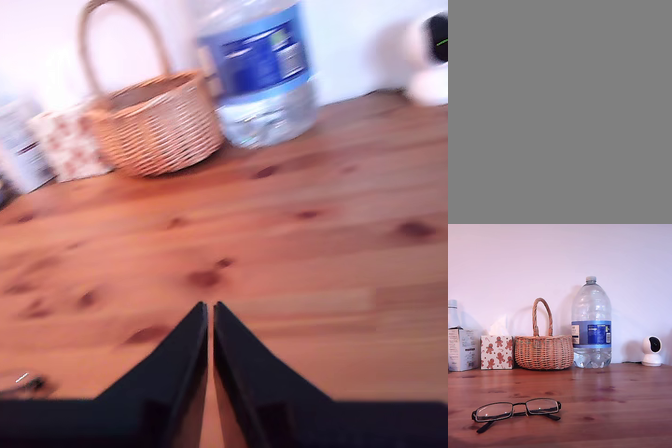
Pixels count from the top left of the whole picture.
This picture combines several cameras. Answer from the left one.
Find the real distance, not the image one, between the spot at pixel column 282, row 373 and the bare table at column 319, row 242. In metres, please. The distance is about 0.331 metres.
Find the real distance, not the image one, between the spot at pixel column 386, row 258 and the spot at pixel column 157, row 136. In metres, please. The distance is about 0.381 metres.
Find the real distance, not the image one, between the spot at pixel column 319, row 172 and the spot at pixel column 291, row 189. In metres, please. The distance is about 0.044 metres.
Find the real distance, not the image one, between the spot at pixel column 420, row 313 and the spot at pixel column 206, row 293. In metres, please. The distance is about 0.178 metres.
